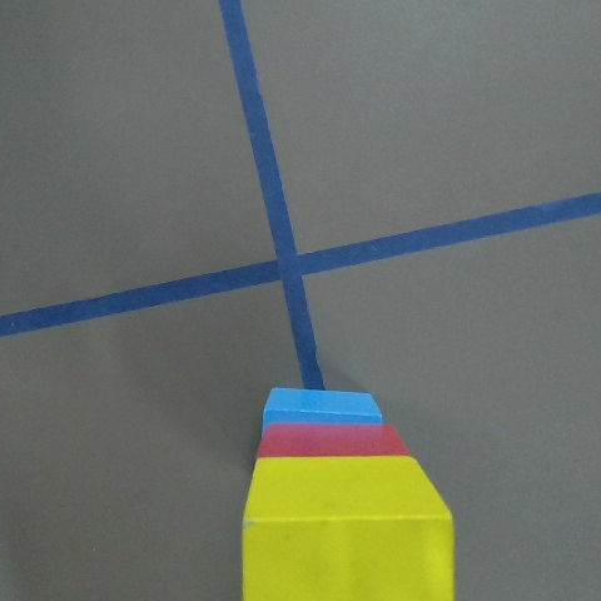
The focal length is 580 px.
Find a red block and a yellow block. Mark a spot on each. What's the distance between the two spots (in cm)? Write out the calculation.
Red block: pixel (283, 438), depth: about 20.0 cm
Yellow block: pixel (342, 529), depth: about 13.4 cm
Offset in the image plane: about 1.8 cm
Depth offset = 20.0 - 13.4 = 6.6 cm
Straight-line distance = sqrt(offset in the image plane^2 + depth offset^2) = sqrt(1.8^2 + 6.6^2) = 6.8 cm
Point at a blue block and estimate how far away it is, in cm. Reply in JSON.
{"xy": [331, 410], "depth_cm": 23.4}
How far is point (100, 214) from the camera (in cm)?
28.1
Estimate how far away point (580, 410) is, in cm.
28.1
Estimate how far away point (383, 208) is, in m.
0.279
